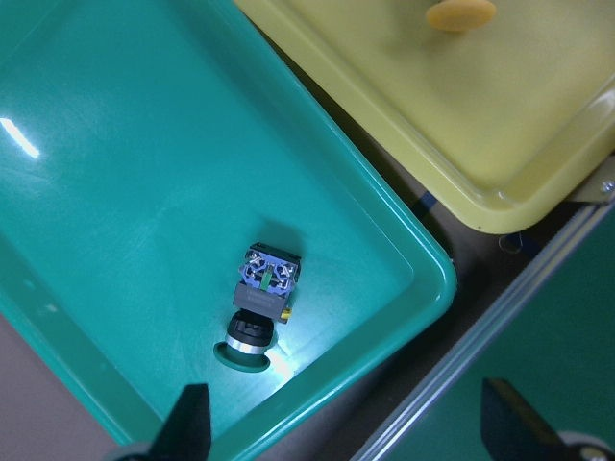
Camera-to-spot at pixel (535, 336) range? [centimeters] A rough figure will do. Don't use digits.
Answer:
Twenty-three centimetres
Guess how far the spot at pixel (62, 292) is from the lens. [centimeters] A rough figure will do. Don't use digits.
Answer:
Thirty-two centimetres
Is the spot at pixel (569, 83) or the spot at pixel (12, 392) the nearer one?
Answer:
The spot at pixel (569, 83)
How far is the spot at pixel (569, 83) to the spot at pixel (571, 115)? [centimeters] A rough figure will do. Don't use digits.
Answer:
Two centimetres
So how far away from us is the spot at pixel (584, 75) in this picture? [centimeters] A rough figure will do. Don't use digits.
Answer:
Twenty-eight centimetres
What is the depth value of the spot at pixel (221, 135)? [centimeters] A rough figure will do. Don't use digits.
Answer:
Thirty centimetres
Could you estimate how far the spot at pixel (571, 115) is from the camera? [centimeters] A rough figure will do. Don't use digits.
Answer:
Twenty-eight centimetres
